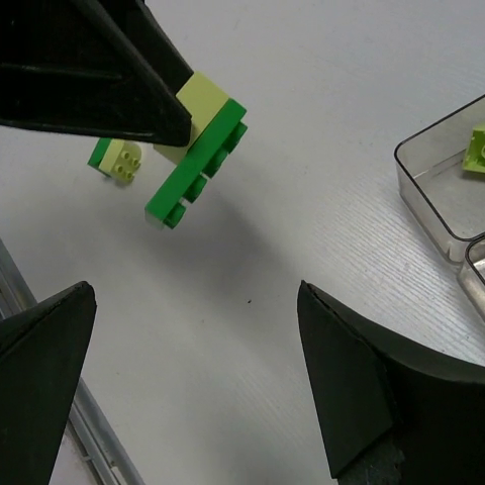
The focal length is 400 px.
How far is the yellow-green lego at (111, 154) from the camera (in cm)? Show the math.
Actual span ≈ 5.0 cm
Edges: (96, 147), (137, 168)
Span in the image = √((137 − 96)² + (168 − 147)²) = 46 px
Depth = focal length × actual span / span in the image = 400 × 5.0 / 46 = 43.5 cm
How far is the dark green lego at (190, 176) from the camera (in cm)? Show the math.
Actual span ≈ 6.4 cm
Edges: (157, 221), (243, 108)
Span in the image = √((243 − 157)² + (221 − 108)²) = 142 px
Depth = focal length × actual span / span in the image = 400 × 6.4 / 142 = 18.0 cm
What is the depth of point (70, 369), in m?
0.12
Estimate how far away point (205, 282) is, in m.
0.36
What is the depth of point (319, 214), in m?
0.33
